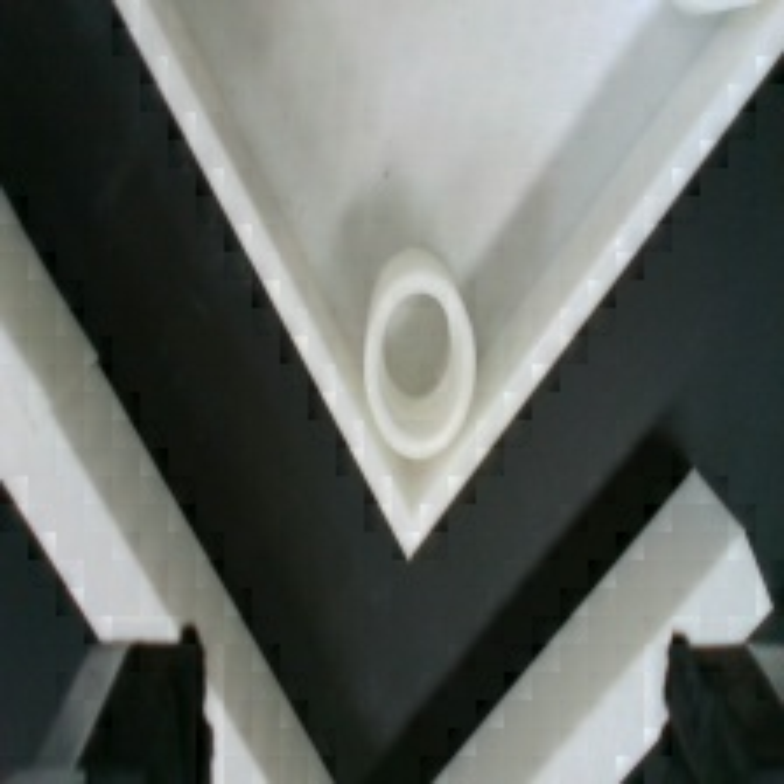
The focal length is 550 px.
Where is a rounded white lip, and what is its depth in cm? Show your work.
Pixel: (418, 428)
Edges: (365, 353), (474, 353)
Span in pixels = 474 − 365 = 109 px
Real span ≈ 3.7 cm
Distance = focal length × real span ÷ span in pixels = 550 × 3.7 ÷ 109 = 18.7 cm
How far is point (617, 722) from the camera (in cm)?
21.2
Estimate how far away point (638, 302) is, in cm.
21.7
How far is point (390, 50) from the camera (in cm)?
19.6
